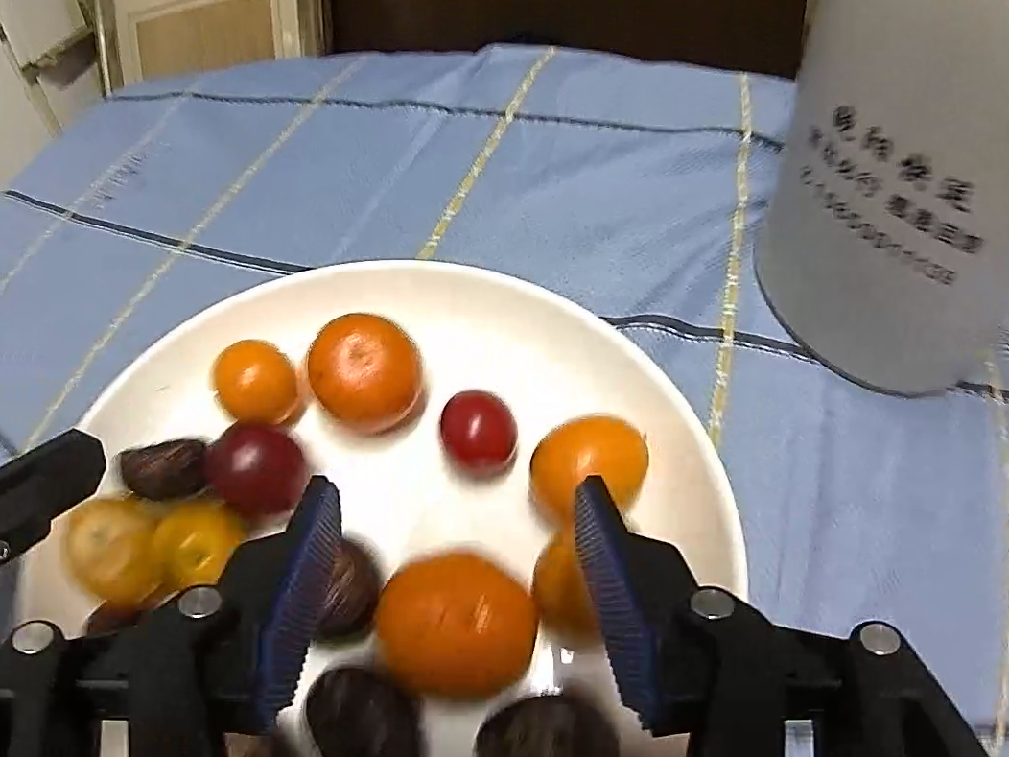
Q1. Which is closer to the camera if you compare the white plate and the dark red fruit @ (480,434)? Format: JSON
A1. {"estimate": "dark red fruit"}

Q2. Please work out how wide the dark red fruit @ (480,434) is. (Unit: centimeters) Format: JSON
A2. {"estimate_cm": 2.6}

